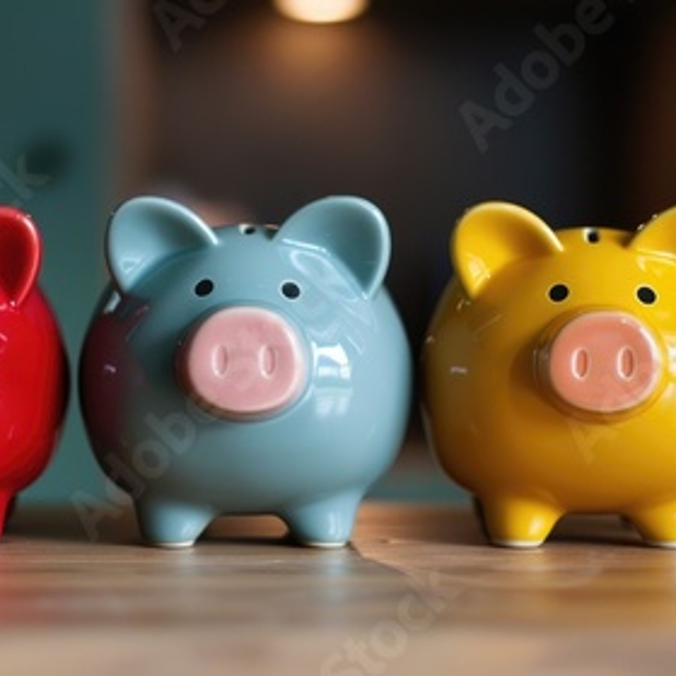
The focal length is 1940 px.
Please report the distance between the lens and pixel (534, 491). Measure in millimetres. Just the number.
678
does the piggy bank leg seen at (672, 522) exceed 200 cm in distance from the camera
No.
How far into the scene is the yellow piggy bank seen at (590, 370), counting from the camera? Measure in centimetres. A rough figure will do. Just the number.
64
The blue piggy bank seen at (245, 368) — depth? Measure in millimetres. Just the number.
643
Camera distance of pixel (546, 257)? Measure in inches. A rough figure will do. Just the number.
27
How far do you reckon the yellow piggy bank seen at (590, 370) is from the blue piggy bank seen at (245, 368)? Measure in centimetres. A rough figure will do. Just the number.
11
